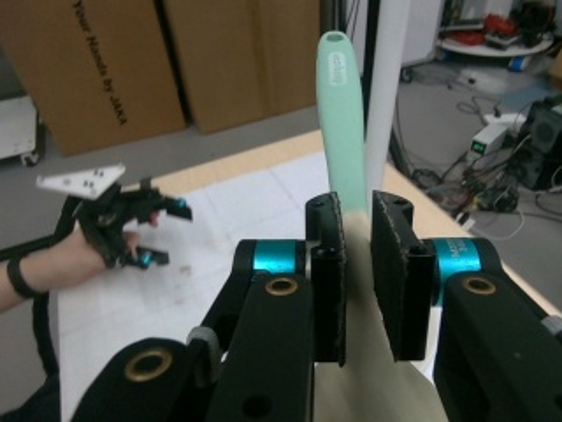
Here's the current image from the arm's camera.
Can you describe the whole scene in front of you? My black gripper jaws are over a table with a white covering, with a light green handled utensil standing between them. On the left, a person's hand wears a black device with a white plate on it, and cardboard boxes stand behind the table. On the right, cables and electronic equipment are spread over the floor.
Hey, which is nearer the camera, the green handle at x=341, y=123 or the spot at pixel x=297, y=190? green handle at x=341, y=123
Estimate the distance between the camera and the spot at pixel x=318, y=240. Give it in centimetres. 9
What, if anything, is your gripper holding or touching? A utensil with a light green handle and a pale, wide lower part is between my gripper's jaws.
